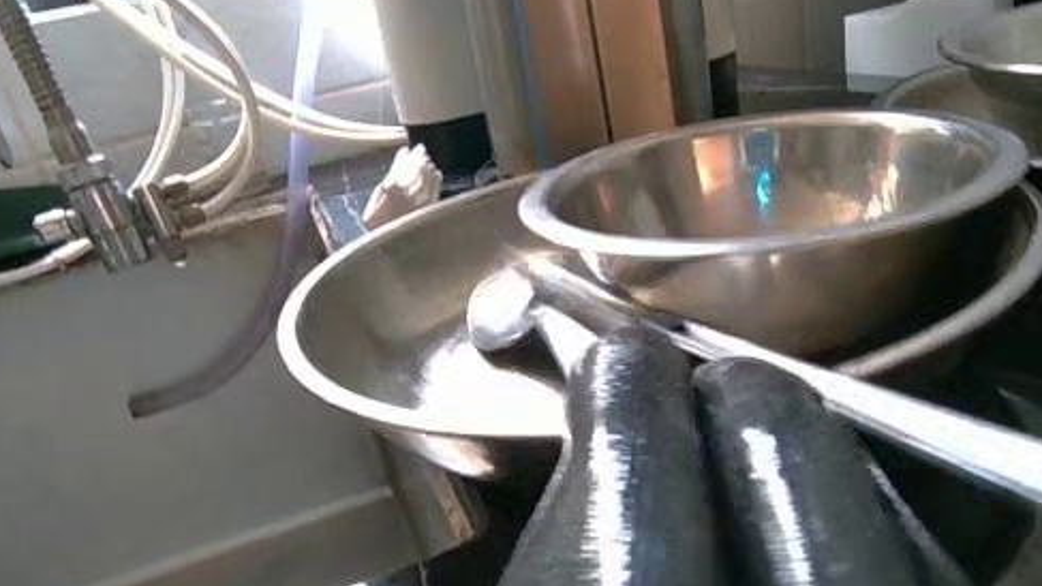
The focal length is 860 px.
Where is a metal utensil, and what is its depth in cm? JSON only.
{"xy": [707, 214], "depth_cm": 26.0}
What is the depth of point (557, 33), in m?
0.382
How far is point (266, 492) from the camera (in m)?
0.605
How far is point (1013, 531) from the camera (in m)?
0.150
